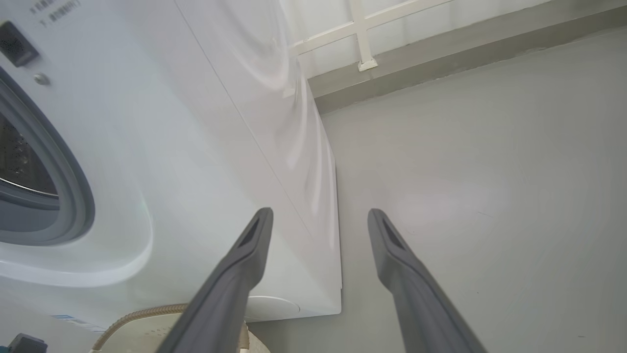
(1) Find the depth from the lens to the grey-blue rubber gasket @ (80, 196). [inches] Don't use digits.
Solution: nine inches
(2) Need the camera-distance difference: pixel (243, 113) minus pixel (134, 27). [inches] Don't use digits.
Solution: three inches
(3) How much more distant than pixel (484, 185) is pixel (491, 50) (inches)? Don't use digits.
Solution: eleven inches
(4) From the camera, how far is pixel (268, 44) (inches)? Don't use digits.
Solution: thirteen inches
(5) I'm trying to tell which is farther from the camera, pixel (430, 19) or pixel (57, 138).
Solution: pixel (430, 19)
